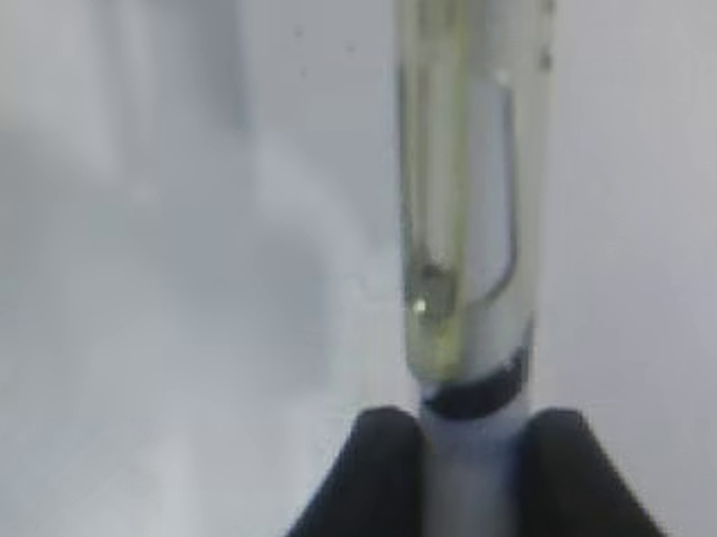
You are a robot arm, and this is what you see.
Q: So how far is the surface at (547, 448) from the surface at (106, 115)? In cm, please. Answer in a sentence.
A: My estimate is 6.6 centimeters.
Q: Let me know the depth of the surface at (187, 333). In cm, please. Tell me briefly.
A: Estimated at 14.7 centimeters.
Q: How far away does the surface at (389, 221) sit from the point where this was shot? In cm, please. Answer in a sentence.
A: Its depth is about 14.5 centimeters.
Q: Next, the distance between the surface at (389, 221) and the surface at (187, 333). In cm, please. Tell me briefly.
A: About 3.0 centimeters.
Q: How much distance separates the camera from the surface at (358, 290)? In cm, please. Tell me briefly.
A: Approximately 14.8 centimeters.
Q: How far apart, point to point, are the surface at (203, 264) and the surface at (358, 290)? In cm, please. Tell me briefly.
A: approx 2.0 centimeters
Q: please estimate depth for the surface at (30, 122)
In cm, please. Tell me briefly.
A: Close to 13.4 centimeters.
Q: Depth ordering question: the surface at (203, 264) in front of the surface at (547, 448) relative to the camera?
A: No.
